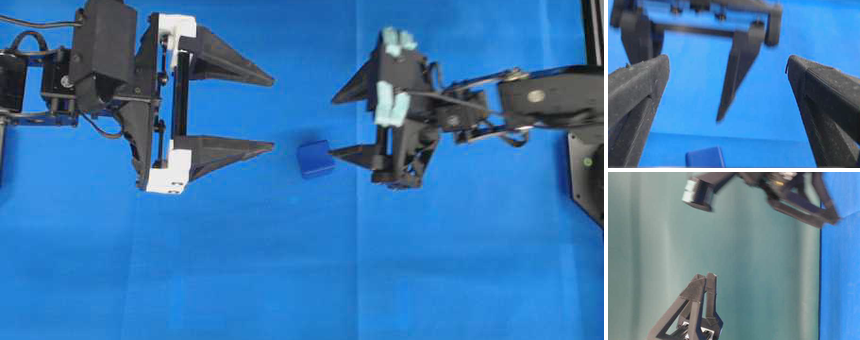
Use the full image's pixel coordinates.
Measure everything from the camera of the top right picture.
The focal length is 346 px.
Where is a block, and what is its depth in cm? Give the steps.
Pixel: (704, 156)
Opposite edges: (685, 157), (722, 157)
Span in pixels = 722 - 685 = 37 px
Real span ≈ 4.1 cm
Distance from the camera = focal length · real span / span in pixels = 346 · 4.1 / 37 = 38.3 cm
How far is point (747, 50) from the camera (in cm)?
26.1
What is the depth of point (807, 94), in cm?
13.9
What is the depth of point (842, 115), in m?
0.10
